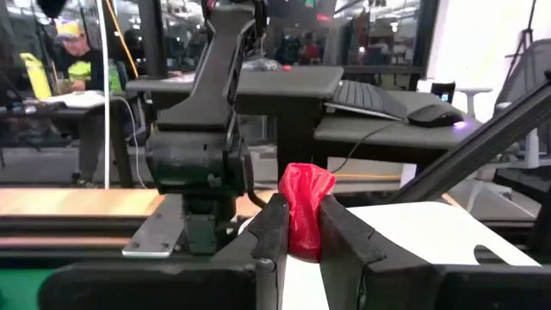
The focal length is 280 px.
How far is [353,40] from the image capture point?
2.844 m

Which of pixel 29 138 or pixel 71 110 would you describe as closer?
pixel 71 110

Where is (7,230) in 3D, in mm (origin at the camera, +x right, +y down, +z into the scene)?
(-328, 88, 335)

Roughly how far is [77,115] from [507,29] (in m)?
3.028

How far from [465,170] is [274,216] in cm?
23.1

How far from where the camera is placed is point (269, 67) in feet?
2.713

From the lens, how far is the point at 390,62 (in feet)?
9.374

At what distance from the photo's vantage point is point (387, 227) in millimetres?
241

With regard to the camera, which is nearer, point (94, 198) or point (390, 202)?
point (390, 202)

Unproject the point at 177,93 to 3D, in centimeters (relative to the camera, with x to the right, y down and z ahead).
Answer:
(-21.1, -13.5, 58.5)

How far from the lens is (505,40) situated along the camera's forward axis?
2.214 meters

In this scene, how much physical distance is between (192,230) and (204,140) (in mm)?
94

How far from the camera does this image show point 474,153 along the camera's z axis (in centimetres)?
23.7

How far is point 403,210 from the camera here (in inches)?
9.64

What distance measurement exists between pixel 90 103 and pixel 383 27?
261.3cm

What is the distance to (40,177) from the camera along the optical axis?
2111 mm

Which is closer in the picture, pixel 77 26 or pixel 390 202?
pixel 390 202
